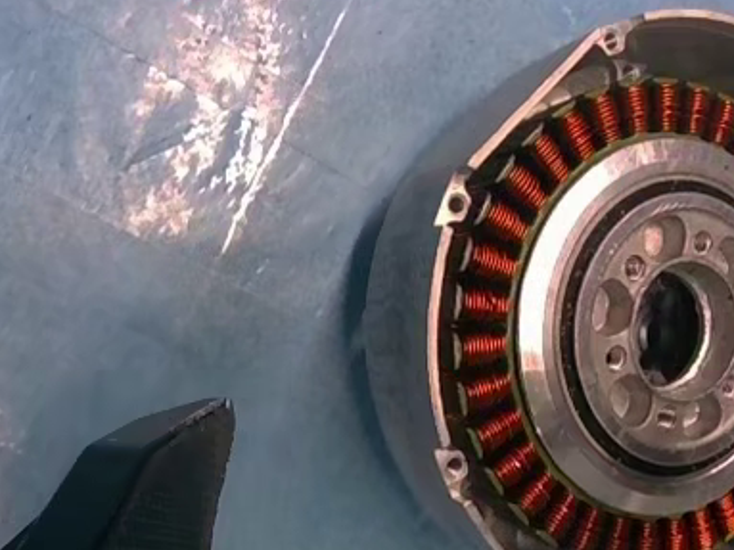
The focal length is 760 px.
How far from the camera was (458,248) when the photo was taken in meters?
0.124

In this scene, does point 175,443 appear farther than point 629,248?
No

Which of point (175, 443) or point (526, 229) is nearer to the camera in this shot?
point (175, 443)

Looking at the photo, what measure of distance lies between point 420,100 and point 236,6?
0.037 meters

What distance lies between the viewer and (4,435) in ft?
0.377

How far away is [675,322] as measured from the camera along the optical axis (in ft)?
0.448

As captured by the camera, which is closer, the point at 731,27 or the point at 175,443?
the point at 175,443

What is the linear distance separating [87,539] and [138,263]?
0.063 m

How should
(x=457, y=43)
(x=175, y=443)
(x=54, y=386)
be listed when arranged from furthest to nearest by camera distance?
(x=457, y=43) > (x=54, y=386) > (x=175, y=443)

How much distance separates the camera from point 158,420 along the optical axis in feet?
0.298

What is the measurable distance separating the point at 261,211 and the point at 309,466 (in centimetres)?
4.6

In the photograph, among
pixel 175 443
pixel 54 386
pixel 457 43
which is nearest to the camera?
pixel 175 443

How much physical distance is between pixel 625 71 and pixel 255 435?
92 mm

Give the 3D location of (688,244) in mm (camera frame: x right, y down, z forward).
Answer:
(57, -5, 133)

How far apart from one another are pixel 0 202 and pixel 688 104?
0.115m

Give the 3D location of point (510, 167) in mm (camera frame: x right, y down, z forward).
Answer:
(24, -17, 125)

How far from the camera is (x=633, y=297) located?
0.130 metres

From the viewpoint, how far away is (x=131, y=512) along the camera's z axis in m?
0.069

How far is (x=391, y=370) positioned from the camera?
12.4 centimetres

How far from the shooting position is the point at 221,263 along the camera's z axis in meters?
0.129

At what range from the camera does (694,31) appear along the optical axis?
139 mm

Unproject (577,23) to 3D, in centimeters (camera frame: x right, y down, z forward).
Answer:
(4.5, -5.3, 16.3)
